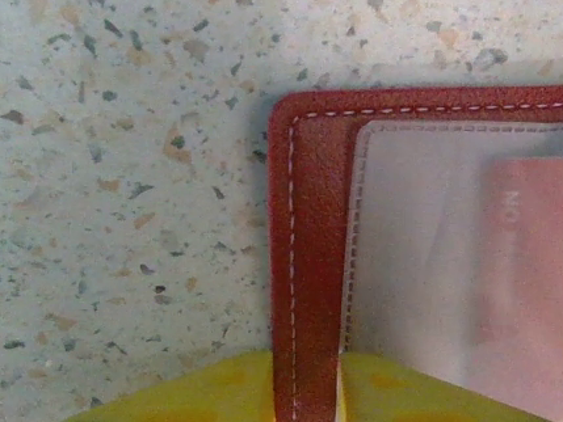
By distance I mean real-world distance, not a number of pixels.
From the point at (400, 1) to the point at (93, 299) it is 6.8 cm.
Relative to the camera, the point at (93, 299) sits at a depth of 8.4 cm.
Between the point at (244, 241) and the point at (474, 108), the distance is 4.4 cm.
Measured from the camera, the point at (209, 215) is 8.3 cm away.
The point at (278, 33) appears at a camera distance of 7.6 cm.
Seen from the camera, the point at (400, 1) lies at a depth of 7.8 cm.
